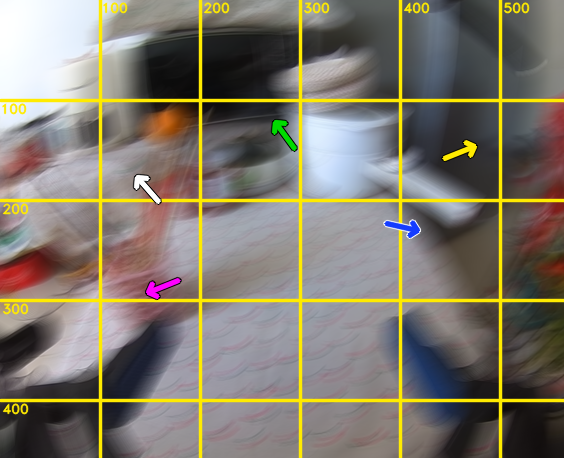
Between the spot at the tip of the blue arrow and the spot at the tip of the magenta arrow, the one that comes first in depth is the spot at the tip of the magenta arrow.
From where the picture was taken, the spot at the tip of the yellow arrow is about 0.626 m away.
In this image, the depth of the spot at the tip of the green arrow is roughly 0.736 m.
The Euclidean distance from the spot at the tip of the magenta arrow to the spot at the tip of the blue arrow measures 0.472 m.
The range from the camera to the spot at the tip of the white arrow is 0.616 m.
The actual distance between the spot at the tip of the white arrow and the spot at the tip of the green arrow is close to 0.431 m.
